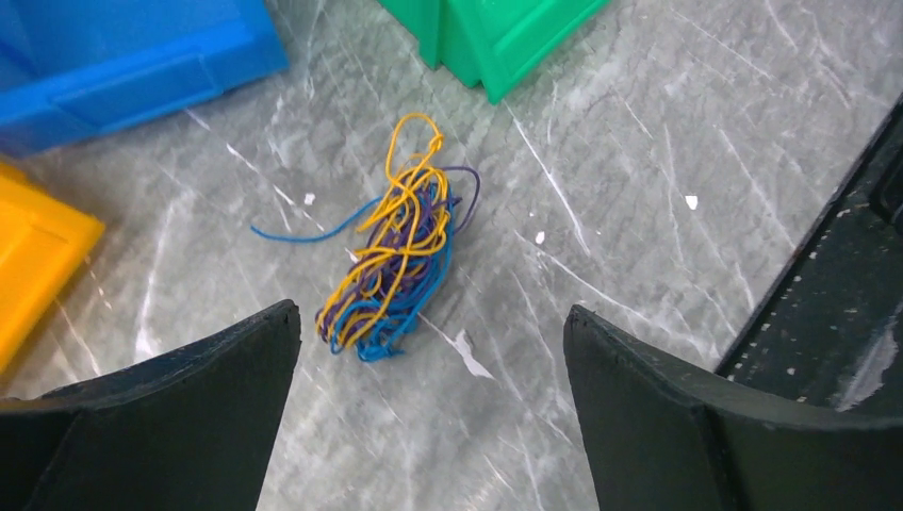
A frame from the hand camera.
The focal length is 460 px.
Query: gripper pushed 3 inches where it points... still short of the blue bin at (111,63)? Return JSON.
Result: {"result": true}
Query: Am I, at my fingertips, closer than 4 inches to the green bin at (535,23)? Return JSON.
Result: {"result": false}
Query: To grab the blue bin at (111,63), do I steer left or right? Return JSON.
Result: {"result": "left"}
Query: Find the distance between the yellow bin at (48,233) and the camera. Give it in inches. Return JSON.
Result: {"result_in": 8.7}
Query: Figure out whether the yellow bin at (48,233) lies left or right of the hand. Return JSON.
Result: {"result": "left"}
